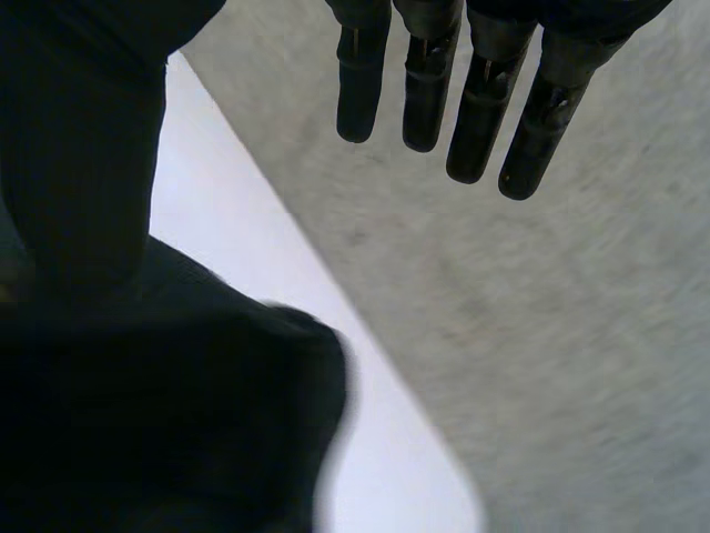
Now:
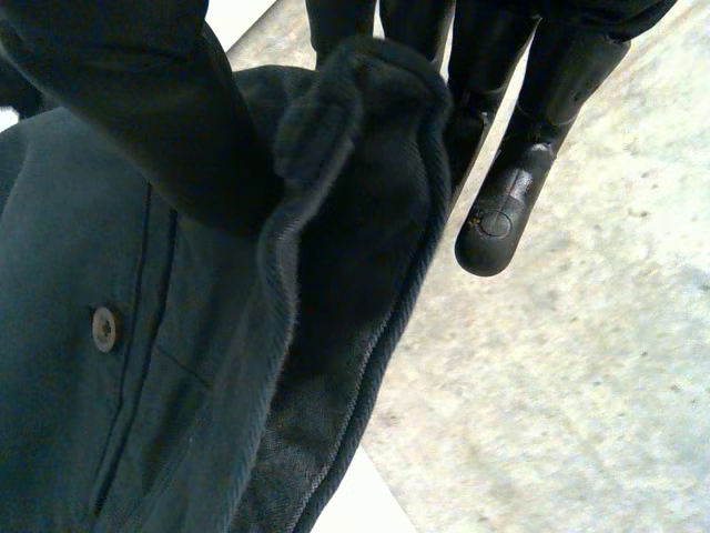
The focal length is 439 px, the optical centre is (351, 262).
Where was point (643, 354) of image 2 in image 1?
[644, 151]
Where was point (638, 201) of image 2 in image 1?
out of view
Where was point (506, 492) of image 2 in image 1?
[475, 308]
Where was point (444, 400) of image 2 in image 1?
[417, 214]
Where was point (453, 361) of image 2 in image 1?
[427, 170]
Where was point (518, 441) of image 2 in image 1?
[493, 254]
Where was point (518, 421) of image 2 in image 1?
[495, 231]
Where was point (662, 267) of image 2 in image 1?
[685, 40]
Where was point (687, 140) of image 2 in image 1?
out of view
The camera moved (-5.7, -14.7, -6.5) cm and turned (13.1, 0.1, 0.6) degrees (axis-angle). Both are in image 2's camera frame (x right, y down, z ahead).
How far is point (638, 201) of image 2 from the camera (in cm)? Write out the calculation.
Match in image 1: out of view, so can't triangulate
Depth by eye ≈ 63.6 cm
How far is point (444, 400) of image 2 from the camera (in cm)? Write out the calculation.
Match in image 1: (417, 214)
Lens distortion: small
Corrected for the turn = (417, 214) rotated by (-13.1, -0.1, -0.6) degrees = (416, 314)
Parallax in y = 314 - 400 = -86 px
Pixels from centre = 314 - 262 = 52 px
Depth = (focal length * move down - pixels from centre * move ahead) / parallax = (439 * (-14.7) - 52 * (-6.5)) / (-86) = (-6453.3 - (-338)) / (-86) = -6115.3 / (-86) = 71.1 cm
